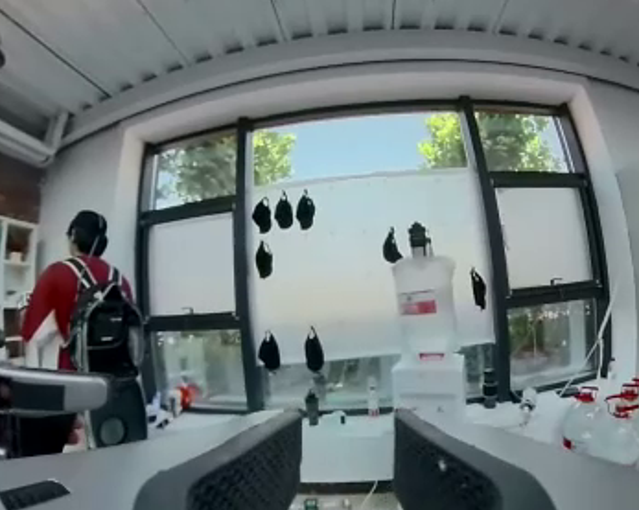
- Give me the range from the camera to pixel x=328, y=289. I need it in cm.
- It's roughly 183.2 centimetres from the lens.
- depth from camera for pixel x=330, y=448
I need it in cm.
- 134.6 centimetres.
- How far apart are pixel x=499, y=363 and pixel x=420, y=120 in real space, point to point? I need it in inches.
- Estimated: 71.2 inches.
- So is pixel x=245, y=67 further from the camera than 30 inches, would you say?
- Yes
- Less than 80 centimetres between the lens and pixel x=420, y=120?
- No
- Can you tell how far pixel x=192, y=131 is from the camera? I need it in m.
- That's 2.147 metres.
